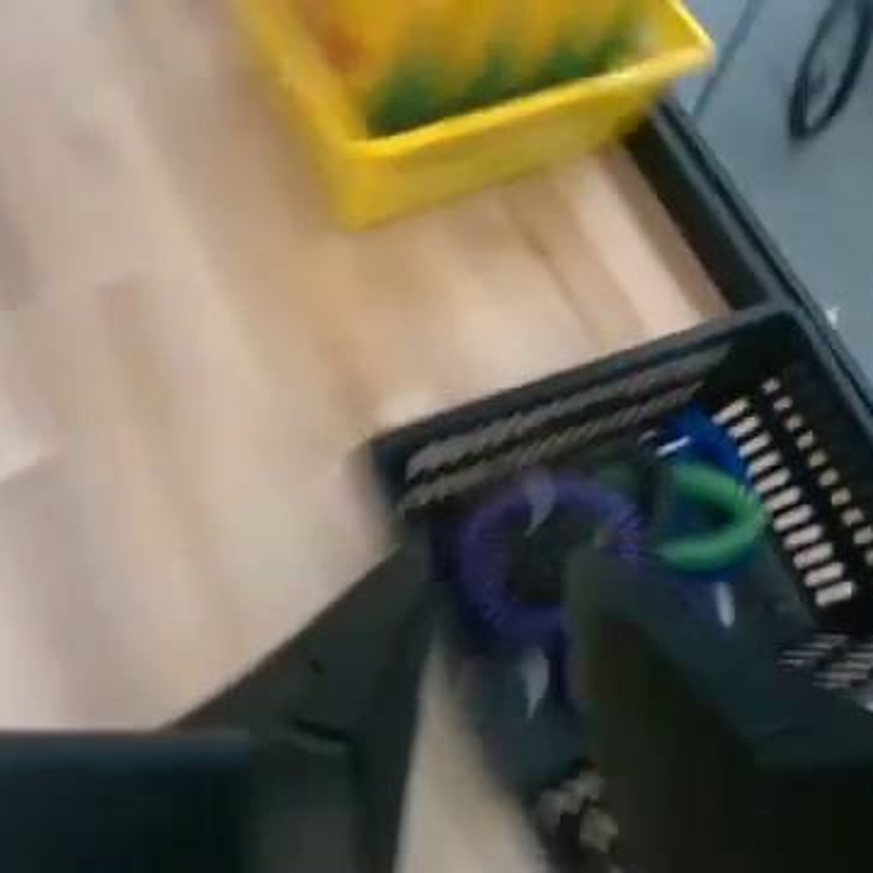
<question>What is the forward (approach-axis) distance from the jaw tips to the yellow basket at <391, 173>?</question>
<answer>~162 mm</answer>
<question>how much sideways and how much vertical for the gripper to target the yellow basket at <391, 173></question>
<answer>left by 25 mm, then up by 48 mm</answer>
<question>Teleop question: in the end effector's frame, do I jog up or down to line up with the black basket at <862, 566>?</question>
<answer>down</answer>
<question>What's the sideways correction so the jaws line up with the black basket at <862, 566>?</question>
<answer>right by 124 mm</answer>
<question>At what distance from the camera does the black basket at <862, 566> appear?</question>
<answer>~248 mm</answer>
